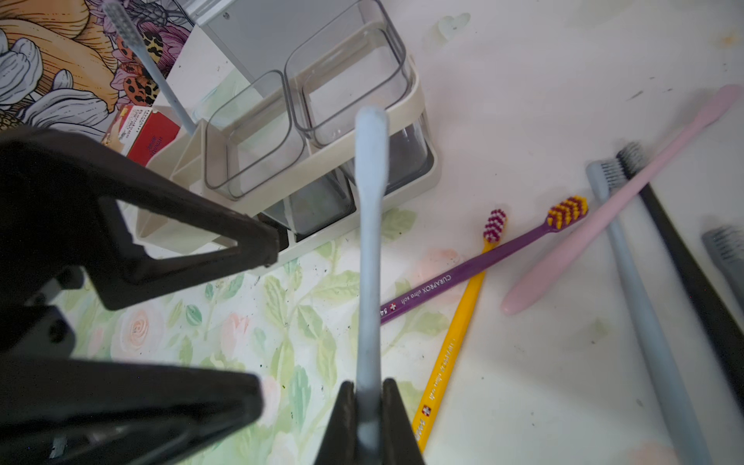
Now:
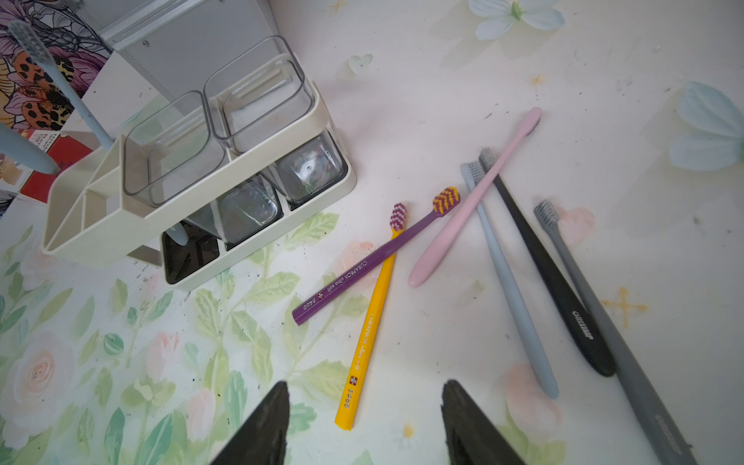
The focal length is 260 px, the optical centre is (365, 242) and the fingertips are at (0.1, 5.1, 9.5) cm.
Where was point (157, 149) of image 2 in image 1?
[235, 134]
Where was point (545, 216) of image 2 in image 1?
[727, 249]
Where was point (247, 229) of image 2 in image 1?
[316, 219]
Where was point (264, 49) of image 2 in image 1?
[351, 16]
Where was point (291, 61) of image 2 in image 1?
[385, 31]
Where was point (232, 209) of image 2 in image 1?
[302, 197]
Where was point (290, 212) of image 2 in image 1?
[363, 206]
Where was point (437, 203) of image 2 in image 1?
[555, 215]
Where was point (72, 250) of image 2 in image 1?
[161, 238]
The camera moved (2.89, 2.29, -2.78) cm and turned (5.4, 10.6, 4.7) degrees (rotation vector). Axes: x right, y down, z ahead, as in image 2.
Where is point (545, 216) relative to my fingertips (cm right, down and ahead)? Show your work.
Match in image 1: (727, 249)
Lens distortion: small
With the camera's turn undone = (727, 249) rotated by (-5.4, -10.6, -4.7) degrees = (614, 248)
Parallax in x = 614 - 545 = 69 px
Pixels from centre = 614 - 365 = 249 px
Depth = (focal length * move right - pixels from centre * move ahead) / parallax = (260 * 2.89 - 249 * (-2.78)) / 69 = (751.4 - (-692.22)) / 69 = 1443.62 / 69 = 20.9 cm
Right of the camera = (x - centre x) * depth / focal length = (545 - 365) * 20.9 / 260 = 14.5 cm
Down from the camera = (y - centre y) * depth / focal length = (216 - 242) * 20.9 / 260 = -2.1 cm
From the fingertips = (right, down, depth) - fingertips = (14.5, -2.1, 20.9) - (0.1, 5.1, 9.5) = (14.4, -7.2, 11.4) cm
Between the fingers? no
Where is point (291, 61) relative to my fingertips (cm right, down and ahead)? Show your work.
Match in image 1: (385, 31)
Lens distortion: small
With the camera's turn undone = (385, 31) rotated by (-5.4, -10.6, -4.7) degrees = (322, 68)
Parallax in x = 322 - 291 = 31 px
Pixels from centre = 322 - 365 = -43 px
Depth = (focal length * move right - pixels from centre * move ahead) / parallax = (260 * 2.89 - (-43) * (-2.78)) / 31 = (751.4 - 119.54) / 31 = 631.86 / 31 = 20.4 cm
Right of the camera: about -5.7 cm
Down from the camera: about -13.2 cm
From the fingertips = (right, down, depth) - fingertips = (-5.7, -13.2, 20.4) - (0.1, 5.1, 9.5) = (-5.8, -18.3, 10.9) cm
Between the fingers? no
